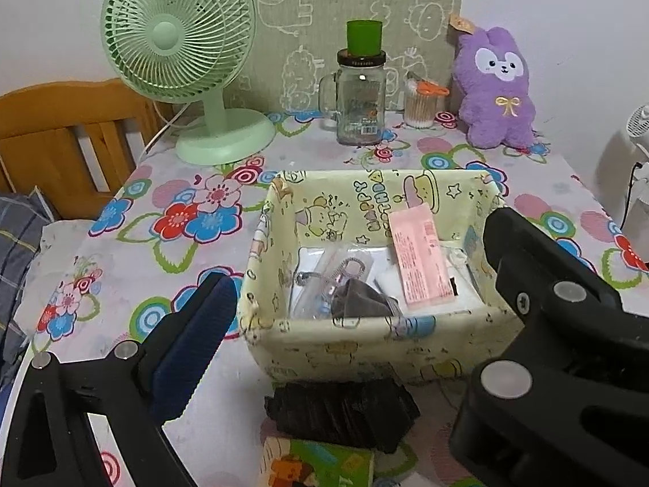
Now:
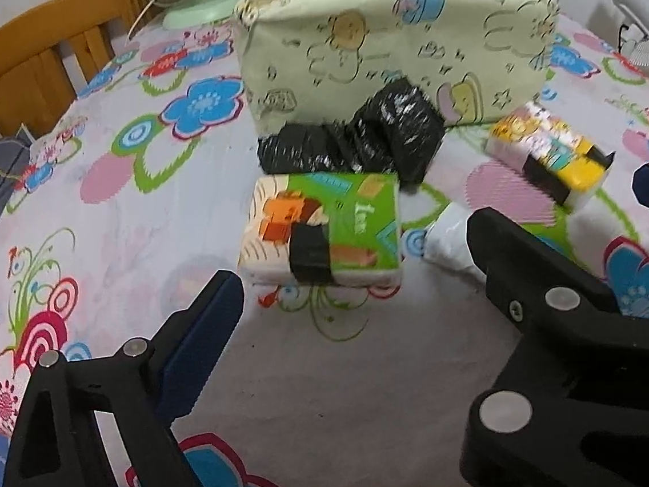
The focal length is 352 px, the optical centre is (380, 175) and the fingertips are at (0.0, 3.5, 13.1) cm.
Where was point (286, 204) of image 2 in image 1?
[288, 465]
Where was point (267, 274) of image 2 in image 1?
out of view
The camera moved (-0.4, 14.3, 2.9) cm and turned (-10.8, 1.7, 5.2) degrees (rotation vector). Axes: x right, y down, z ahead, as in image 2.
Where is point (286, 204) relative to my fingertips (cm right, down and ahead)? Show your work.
Match in image 1: (288, 465)
Lens distortion: too large to triangulate
Estimated depth ≈ 16.4 cm
Right of the camera = (x - centre x) × depth / focal length = (286 - 380) × 16.4 / 352 = -4.4 cm
Down from the camera = (y - centre y) × depth / focal length = (204 - 175) × 16.4 / 352 = 1.4 cm
From the fingertips = (right, down, depth) - fingertips = (-4.4, 1.4, 16.4) - (0.0, 3.5, 13.1) = (-4.4, -2.1, 3.3) cm
Between the fingers? no
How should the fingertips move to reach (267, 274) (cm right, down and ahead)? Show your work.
Match in image 1: out of view, so can't triangulate
Estimated depth ≈ 14.3 cm
Right of the camera ≈ -4.9 cm
Down from the camera ≈ 4.3 cm
From the fingertips = (right, down, depth) - fingertips = (-4.9, 4.3, 14.3) - (0.0, 3.5, 13.1) = (-4.9, 0.8, 1.2) cm
Between the fingers? maybe
